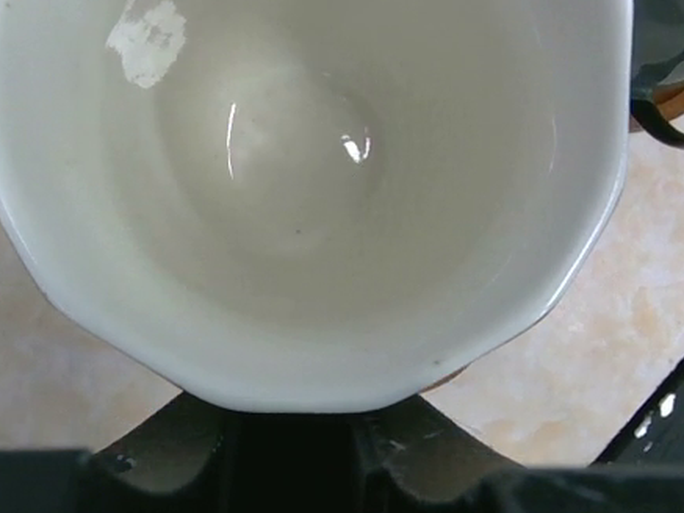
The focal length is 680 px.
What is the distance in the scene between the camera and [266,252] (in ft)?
0.454

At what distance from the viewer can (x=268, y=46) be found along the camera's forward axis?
0.136m

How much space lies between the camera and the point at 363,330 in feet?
0.341

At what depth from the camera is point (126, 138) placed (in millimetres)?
116

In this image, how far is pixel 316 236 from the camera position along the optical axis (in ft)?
0.466

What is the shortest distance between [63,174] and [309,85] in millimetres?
61

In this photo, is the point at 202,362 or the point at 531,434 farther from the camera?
the point at 531,434

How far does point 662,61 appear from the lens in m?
0.284

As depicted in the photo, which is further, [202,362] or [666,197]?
[666,197]

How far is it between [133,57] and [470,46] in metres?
0.059

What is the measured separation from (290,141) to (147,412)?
0.182 metres

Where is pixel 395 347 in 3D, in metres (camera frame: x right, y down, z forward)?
(0.007, 0.013, 0.097)

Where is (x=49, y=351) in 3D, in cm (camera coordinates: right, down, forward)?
(-12.3, 4.0, 27.7)

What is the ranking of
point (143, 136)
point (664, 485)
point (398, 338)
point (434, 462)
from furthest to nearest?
point (143, 136) > point (398, 338) > point (434, 462) > point (664, 485)

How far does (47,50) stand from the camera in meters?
0.097

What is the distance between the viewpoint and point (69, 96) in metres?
0.102

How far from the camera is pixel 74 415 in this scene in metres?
0.277

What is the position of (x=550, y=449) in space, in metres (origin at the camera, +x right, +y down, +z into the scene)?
(0.097, 0.090, 0.323)

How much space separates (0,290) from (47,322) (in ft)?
0.078

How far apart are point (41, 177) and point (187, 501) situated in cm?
5.5

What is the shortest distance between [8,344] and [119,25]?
0.206 metres

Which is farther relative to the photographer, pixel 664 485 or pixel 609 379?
pixel 609 379

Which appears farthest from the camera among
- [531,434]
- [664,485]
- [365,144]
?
[531,434]
